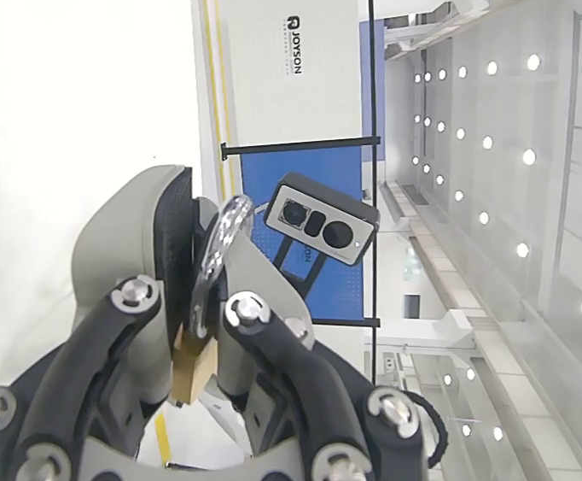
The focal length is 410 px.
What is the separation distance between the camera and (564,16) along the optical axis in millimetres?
7085

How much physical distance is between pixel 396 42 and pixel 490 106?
240.4cm

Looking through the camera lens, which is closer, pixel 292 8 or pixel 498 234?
pixel 292 8

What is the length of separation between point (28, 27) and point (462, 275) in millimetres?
9603

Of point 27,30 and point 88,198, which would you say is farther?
point 88,198

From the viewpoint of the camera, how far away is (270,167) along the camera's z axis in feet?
10.239

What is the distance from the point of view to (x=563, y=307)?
7.809m

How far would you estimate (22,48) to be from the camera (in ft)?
0.739

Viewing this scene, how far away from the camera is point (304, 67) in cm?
280.6

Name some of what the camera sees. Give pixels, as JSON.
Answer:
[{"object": "lock", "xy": [193, 369]}]

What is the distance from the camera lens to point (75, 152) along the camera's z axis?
0.964 feet

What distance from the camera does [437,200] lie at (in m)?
9.921

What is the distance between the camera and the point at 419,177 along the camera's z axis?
10.038 metres

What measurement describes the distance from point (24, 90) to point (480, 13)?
9.917m

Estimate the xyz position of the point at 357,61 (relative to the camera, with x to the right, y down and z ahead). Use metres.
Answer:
(0.445, -1.180, 2.758)

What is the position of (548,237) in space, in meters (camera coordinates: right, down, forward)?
(4.409, -0.063, 7.990)

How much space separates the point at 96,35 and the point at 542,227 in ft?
29.488
